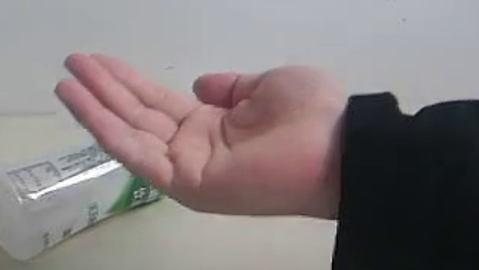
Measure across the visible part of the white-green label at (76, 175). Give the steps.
Actual size ≈ 5.1 cm
Endpoints: (66, 152), (97, 220)
Size in pixels = √((97 - 66)² + (220 - 152)²) = 75 px
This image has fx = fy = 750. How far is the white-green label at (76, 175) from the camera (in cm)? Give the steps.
Distance from the camera = focal length × actual size / size in pixels = 750 × 5.1 / 75 = 51.0 cm
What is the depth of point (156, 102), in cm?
37.8
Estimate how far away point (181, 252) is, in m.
0.507
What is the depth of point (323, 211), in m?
0.326
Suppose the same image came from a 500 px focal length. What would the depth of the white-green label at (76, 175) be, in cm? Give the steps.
Distance from the camera = focal length × actual size / size in pixels = 500 × 5.1 / 75 = 34.0 cm
